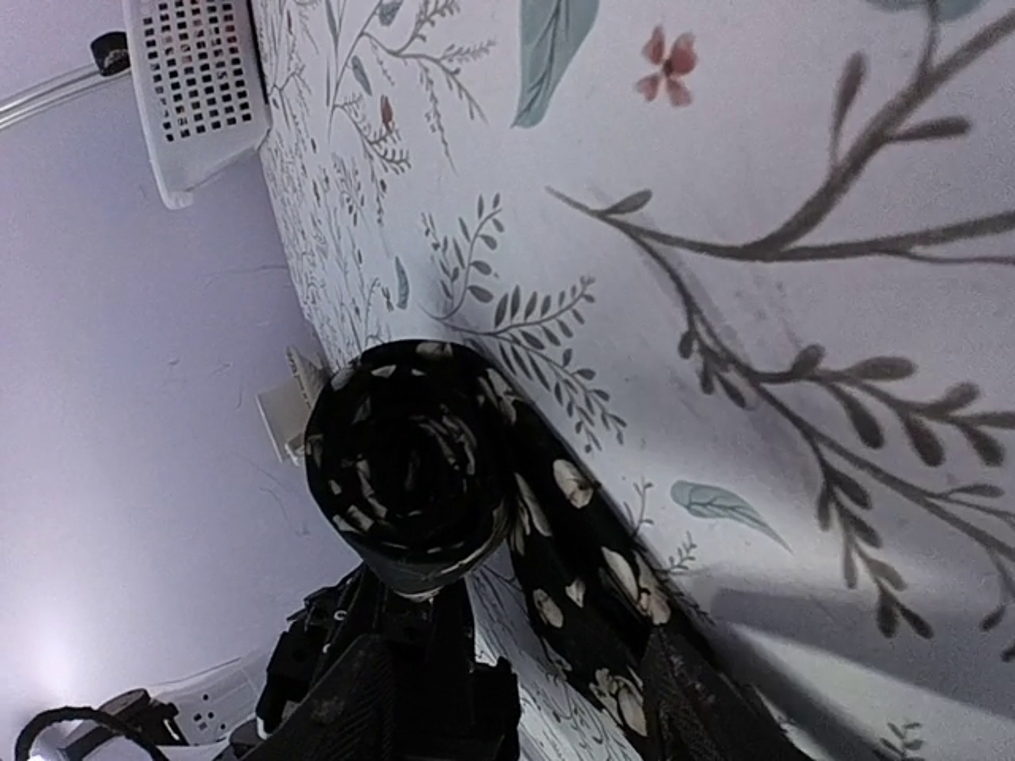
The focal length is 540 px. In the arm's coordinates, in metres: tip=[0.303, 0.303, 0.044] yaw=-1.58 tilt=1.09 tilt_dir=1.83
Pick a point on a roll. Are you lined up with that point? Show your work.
Roll: pixel (409, 460)
Spot straight below the gripper: (631, 591)
Offset right in the picture ≈ -0.070 m
Offset up in the picture ≈ -0.014 m (measured in the arm's xy plane; from this camera angle, the point appears above the landing spot)
Picture right, in the arm's axes = (cos(yaw), sin(yaw)) = (cos(-1.58), sin(-1.58)) = (-0.009, -1.000)
Picture up, in the arm's axes = (-sin(yaw), cos(yaw)) = (1.000, -0.009)
Move = offset right · picture right + offset up · picture up = -0.070 · (-0.009, -1.000) + (-0.014) · (1.000, -0.009) = (-0.013, 0.070) m
Goal = tip + move = (0.303, 0.303) + (-0.013, 0.070) = (0.290, 0.373) m
Length of the move = √((-0.013)² + 0.070²) = 0.071 m
Lined up (within 0.02 m)? 0.071 ≥ 0.02, so no
